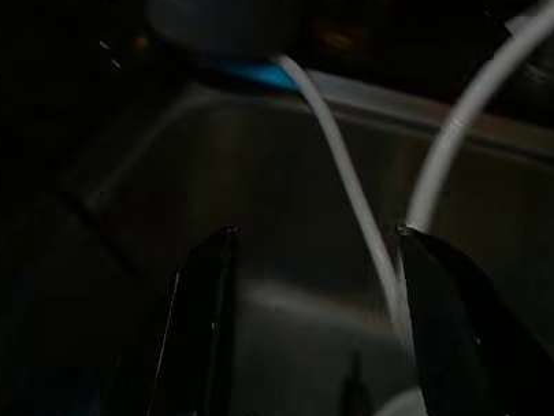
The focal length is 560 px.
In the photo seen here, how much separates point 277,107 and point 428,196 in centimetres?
16.2

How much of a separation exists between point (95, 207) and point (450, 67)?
285mm

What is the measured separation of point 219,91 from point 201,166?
2.17 inches

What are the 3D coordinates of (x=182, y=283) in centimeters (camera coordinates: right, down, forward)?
(-1.6, 1.2, 9.3)

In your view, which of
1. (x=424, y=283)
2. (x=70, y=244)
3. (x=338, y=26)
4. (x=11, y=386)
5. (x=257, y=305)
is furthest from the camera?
(x=257, y=305)

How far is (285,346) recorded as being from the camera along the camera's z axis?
47.3cm

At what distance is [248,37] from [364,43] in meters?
0.10

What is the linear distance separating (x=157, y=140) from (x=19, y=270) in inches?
5.43

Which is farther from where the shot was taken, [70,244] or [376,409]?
[376,409]

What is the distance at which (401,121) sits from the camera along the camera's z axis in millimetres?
398

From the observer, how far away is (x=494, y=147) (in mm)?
392

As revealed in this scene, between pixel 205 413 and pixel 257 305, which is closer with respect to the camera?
pixel 205 413

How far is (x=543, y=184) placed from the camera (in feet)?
1.29

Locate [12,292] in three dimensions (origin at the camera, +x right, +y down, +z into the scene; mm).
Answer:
(-109, 34, 229)

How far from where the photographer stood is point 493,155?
0.39m

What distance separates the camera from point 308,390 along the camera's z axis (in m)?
0.46

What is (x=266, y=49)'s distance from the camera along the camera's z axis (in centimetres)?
37.6

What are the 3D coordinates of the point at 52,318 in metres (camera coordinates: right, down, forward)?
(-0.104, 0.051, 0.260)

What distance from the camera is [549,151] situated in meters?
0.39

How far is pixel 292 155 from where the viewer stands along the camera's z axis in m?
0.41

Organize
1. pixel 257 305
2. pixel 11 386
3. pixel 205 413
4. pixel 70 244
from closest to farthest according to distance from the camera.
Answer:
1. pixel 205 413
2. pixel 11 386
3. pixel 70 244
4. pixel 257 305

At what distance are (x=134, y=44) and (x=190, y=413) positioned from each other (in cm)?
33.5

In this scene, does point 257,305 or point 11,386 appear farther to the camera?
point 257,305
